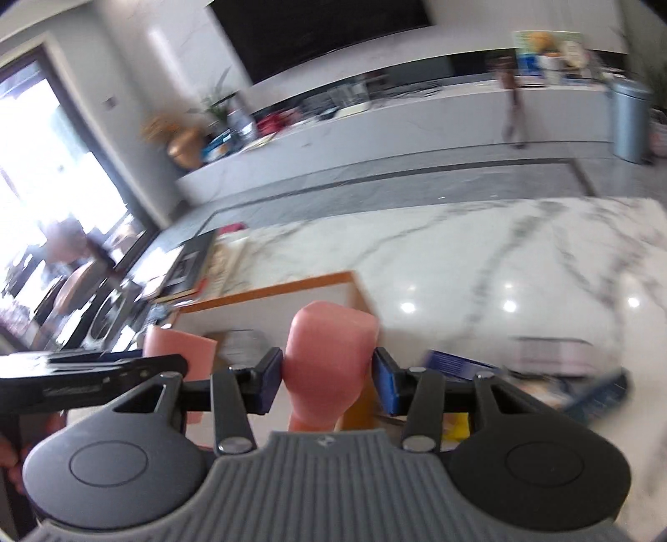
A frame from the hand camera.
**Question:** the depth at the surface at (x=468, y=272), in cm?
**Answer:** 42.2 cm

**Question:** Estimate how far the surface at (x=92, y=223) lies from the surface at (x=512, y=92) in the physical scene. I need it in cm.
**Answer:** 355.7 cm

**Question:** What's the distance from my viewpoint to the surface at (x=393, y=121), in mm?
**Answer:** 1490 mm

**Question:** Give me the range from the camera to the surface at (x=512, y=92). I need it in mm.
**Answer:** 1122 mm

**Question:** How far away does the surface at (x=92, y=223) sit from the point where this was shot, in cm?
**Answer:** 246.6 cm

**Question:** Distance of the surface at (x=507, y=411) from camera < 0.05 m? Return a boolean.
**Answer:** false

